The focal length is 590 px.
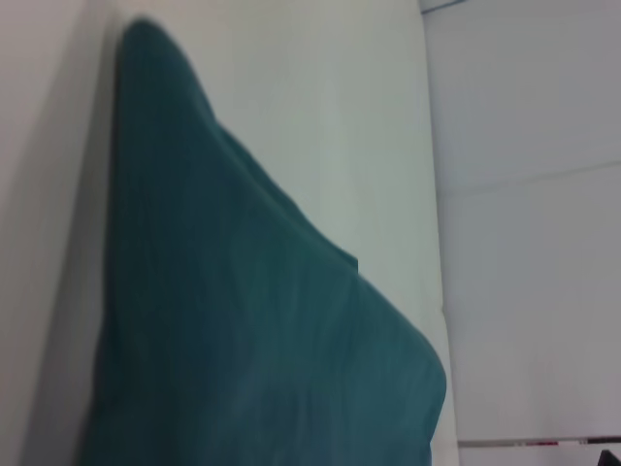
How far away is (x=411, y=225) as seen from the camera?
2.398ft

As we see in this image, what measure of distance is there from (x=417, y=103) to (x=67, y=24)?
0.746 m

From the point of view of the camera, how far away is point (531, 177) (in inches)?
34.69

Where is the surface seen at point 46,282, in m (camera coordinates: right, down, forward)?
(-0.080, 0.014, 0.184)

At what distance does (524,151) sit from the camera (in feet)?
2.954

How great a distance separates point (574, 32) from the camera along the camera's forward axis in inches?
36.77

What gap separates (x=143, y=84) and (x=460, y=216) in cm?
73.7

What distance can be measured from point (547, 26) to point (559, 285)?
1.429 ft

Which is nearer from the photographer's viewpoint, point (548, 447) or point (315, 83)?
point (315, 83)

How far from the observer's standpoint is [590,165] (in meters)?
0.847

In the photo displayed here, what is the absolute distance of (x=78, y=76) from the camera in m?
0.213

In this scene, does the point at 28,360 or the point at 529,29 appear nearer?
the point at 28,360

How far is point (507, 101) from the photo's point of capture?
94.4 centimetres

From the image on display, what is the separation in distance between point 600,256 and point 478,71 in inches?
14.71

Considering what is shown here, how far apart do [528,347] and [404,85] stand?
391 mm

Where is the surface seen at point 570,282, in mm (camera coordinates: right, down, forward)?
(357, 60, 801)

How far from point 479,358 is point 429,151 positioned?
33.0cm

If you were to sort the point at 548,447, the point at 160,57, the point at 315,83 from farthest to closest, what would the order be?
the point at 548,447
the point at 315,83
the point at 160,57

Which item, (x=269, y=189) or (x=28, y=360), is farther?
(x=269, y=189)

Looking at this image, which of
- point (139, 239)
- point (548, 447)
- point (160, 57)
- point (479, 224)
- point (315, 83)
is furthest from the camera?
point (479, 224)

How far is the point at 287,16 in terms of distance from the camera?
17.04 inches

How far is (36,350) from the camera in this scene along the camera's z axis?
0.581 feet

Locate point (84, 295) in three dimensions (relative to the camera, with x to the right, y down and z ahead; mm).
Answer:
(-73, 20, 199)
